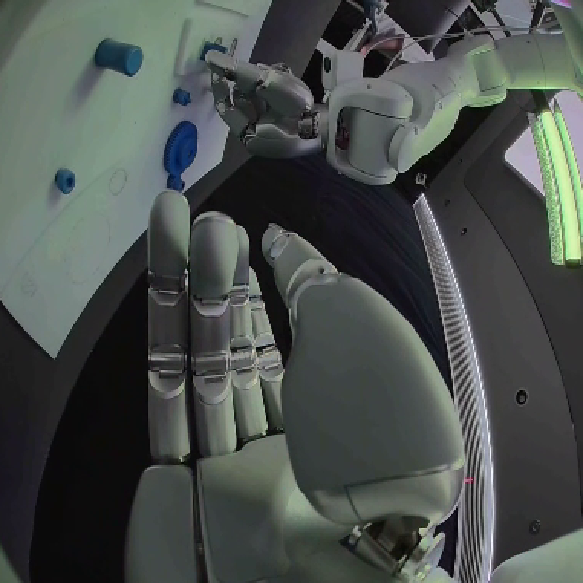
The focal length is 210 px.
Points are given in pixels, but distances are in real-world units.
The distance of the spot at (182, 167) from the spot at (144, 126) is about 3.3 inches.
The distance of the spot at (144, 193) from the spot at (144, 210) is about 0.9 inches.
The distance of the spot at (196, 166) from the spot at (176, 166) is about 3.2 inches.
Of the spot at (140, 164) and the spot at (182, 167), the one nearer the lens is the spot at (140, 164).
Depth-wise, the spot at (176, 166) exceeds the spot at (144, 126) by 3.1 inches.
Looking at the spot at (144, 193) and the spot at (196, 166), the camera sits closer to the spot at (144, 193).
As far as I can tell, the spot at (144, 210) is 9.0 inches from the camera.
